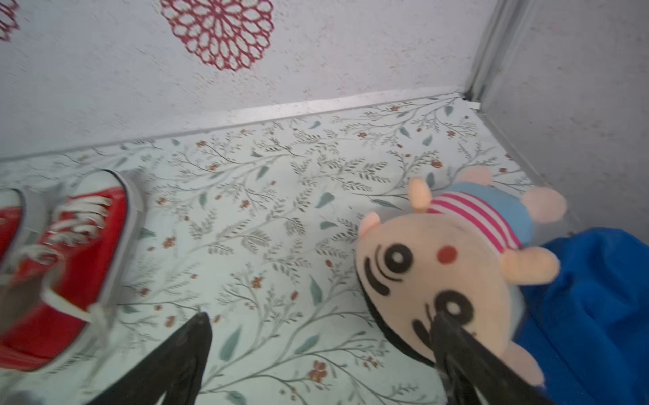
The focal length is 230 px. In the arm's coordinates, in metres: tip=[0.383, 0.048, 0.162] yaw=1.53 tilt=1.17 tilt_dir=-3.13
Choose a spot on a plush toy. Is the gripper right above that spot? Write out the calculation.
Plush toy: pixel (445, 258)
Going straight down, the gripper lands at: (343, 370)
Offset right in the picture ≈ 0.079 m
Offset up in the picture ≈ 0.051 m
Picture right, in the arm's axes = (cos(yaw), sin(yaw)) = (cos(1.53), sin(1.53)) = (0.041, 0.999)
Picture up, in the arm's axes = (-sin(yaw), cos(yaw)) = (-0.999, 0.041)
Move = offset right × picture right + offset up × picture up = 0.079 × (0.041, 0.999) + 0.051 × (-0.999, 0.041) = (-0.048, 0.081) m
Goal = tip + move = (0.383, 0.048) + (-0.048, 0.081) = (0.335, 0.129) m
Length of the move = √((-0.048)² + 0.081²) = 0.094 m
Lined up (within 0.02 m)? 0.094 ≥ 0.02, so no
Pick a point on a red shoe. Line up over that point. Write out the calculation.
Red shoe: pixel (91, 220)
Going straight down, the gripper lands at: (343, 370)
Offset right in the picture ≈ -0.323 m
Offset up in the picture ≈ 0.148 m
Picture right, in the arm's axes = (cos(yaw), sin(yaw)) = (cos(1.53), sin(1.53)) = (0.041, 0.999)
Picture up, in the arm's axes = (-sin(yaw), cos(yaw)) = (-0.999, 0.041)
Move = offset right × picture right + offset up × picture up = -0.323 × (0.041, 0.999) + 0.148 × (-0.999, 0.041) = (-0.161, -0.317) m
Goal = tip + move = (0.383, 0.048) + (-0.161, -0.317) = (0.222, -0.269) m
Length of the move = √((-0.161)² + (-0.317)²) = 0.356 m
Lined up before the move (within 0.02 m)? 0.356 ≥ 0.02, so no
